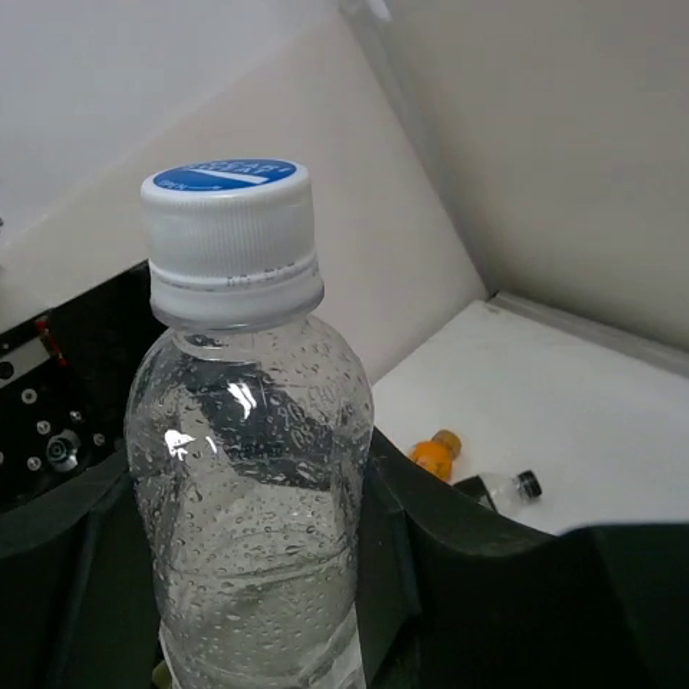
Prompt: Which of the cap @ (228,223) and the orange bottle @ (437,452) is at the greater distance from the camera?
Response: orange bottle

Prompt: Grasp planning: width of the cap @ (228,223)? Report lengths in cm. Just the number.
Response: 2.8

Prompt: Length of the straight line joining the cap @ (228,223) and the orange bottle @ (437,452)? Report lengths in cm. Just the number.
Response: 72.5

